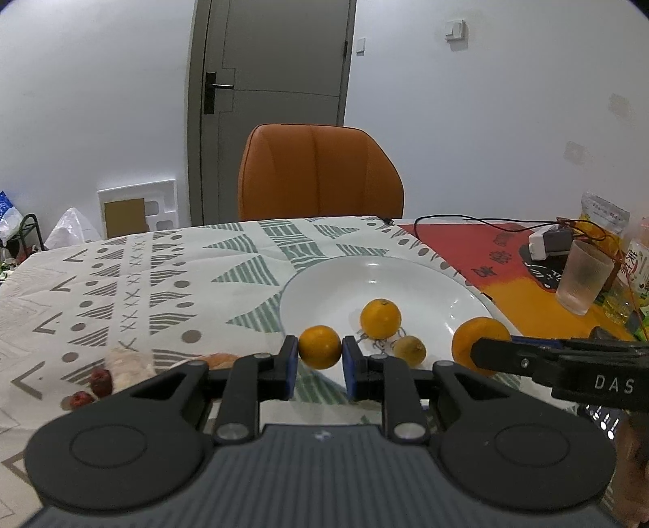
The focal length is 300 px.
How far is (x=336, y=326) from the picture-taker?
11.29 inches

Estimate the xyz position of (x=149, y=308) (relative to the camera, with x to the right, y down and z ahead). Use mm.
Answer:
(-179, 39, 276)

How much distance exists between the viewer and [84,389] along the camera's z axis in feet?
0.585

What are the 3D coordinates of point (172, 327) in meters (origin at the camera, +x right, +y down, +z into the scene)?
(-0.140, 0.052, 0.256)

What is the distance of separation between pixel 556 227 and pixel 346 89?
1.480m

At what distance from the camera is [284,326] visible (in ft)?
0.762

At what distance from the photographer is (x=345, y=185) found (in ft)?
2.700

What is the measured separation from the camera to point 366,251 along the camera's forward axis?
1.448 ft

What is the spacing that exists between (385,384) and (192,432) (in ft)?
0.187

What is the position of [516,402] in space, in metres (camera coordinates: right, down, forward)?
(0.050, 0.034, 0.061)

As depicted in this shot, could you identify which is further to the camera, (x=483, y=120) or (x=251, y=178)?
(x=483, y=120)

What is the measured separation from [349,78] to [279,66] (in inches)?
16.60

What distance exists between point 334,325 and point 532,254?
48.4 centimetres

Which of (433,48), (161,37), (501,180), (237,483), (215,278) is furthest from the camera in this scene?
(161,37)

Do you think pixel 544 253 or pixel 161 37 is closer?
pixel 544 253

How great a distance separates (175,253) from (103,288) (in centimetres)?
11.7

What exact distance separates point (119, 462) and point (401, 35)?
5.067 feet

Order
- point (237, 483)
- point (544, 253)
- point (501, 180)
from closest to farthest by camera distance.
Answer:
point (237, 483), point (544, 253), point (501, 180)

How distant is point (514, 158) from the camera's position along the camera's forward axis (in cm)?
74.1

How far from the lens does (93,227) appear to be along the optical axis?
1244mm

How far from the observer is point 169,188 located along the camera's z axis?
1.439m

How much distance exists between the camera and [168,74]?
3.759ft

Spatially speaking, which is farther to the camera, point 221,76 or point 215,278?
point 221,76
